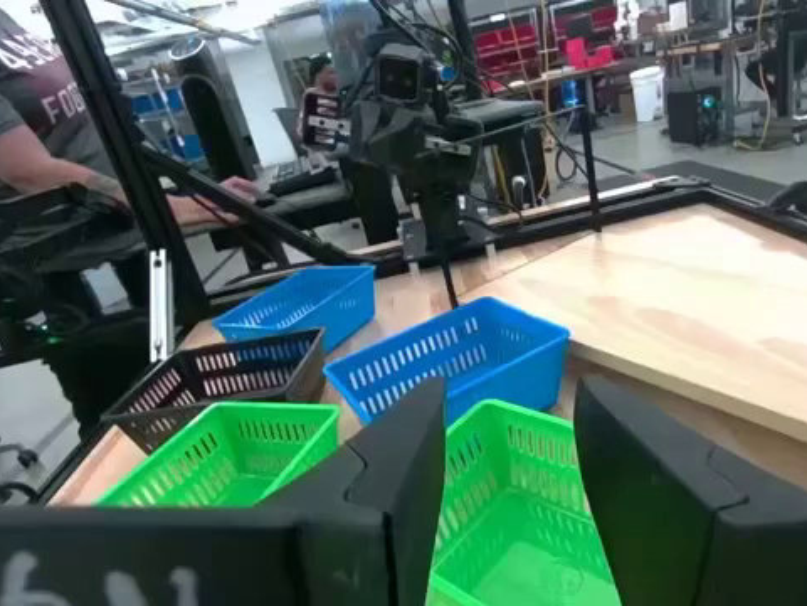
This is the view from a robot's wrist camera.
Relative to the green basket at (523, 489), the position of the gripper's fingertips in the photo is higher.
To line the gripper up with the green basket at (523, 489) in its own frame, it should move 1.0 inches right and 6.0 inches down.
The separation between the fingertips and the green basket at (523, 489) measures 8.7 inches.
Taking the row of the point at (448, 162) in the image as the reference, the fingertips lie below it.
